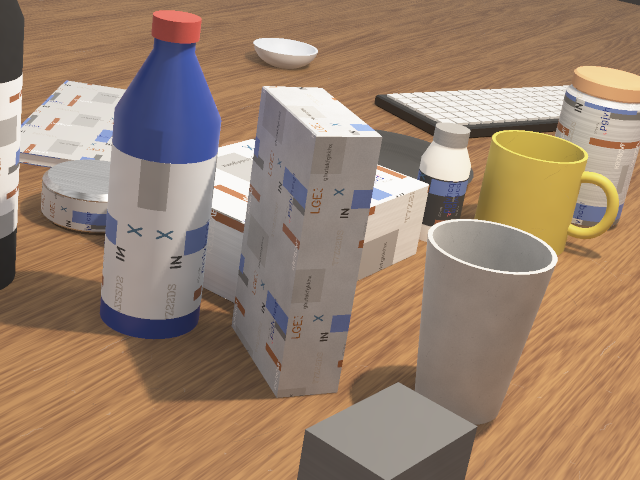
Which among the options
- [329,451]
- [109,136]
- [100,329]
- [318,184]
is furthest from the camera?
[109,136]

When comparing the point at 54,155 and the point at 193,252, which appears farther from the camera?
the point at 54,155

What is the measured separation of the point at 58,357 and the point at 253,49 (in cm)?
87.0

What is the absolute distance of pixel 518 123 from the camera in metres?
1.282

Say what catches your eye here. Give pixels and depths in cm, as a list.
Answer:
- cup (477, 312): 63.8 cm
- jar (602, 134): 98.5 cm

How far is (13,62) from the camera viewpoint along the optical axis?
0.693 metres

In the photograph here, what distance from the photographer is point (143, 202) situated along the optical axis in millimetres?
681

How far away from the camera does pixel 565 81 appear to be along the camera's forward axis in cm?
157.6

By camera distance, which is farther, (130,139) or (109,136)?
(109,136)

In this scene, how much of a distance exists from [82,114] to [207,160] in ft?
1.456

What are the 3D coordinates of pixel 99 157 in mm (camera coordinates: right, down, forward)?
(-201, -75, 986)

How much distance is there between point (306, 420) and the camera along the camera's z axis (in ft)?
2.156

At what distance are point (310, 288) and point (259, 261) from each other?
0.196 feet

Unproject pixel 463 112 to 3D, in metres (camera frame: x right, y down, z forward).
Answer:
(0.171, -0.152, 1.282)

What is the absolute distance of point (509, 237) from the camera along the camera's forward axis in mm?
693

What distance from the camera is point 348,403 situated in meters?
0.682

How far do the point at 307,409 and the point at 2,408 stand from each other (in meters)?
0.182

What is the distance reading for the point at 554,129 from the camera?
1.319 meters
